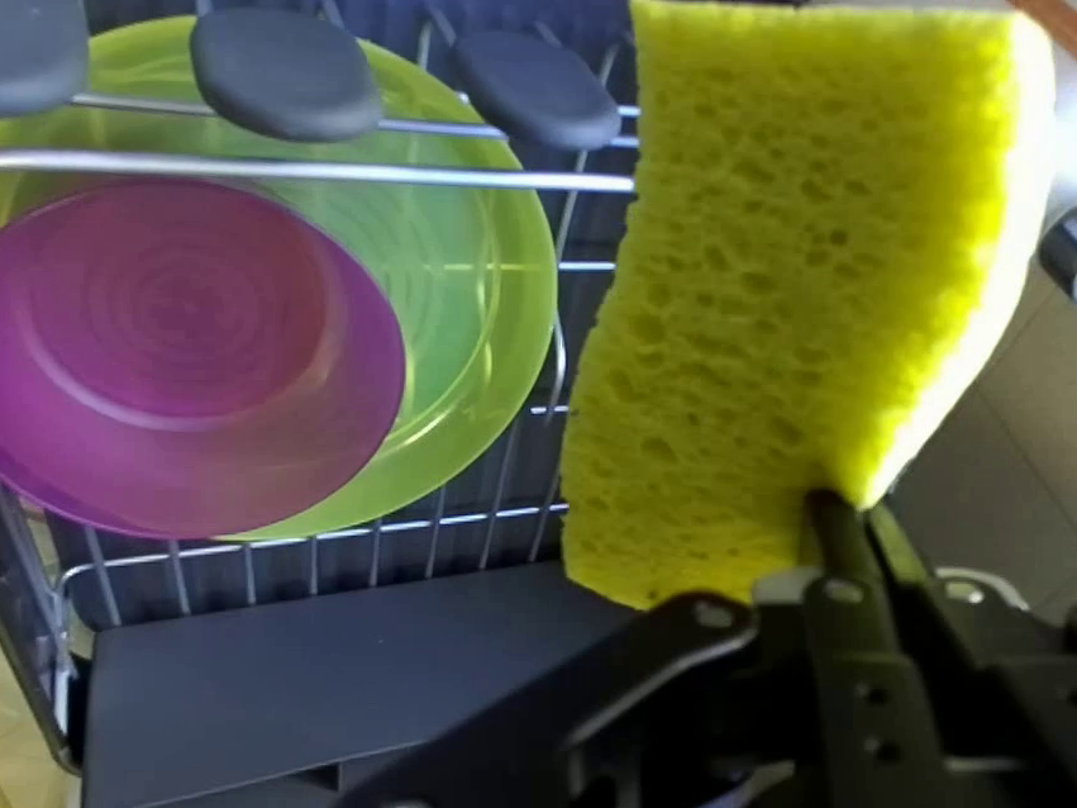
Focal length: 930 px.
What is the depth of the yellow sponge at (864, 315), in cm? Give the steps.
Actual span ≈ 6.4 cm
Edge pixels: (615, 276), (1002, 337)
Apparent span = sqrt((1002 - 615)^2 + (337 - 276)^2) = 392 px
Depth = focal length * actual span / apparent span = 930 * 6.4 / 392 = 15.2 cm
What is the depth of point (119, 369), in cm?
30.2
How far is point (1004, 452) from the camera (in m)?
0.476
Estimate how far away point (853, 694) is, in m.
0.097
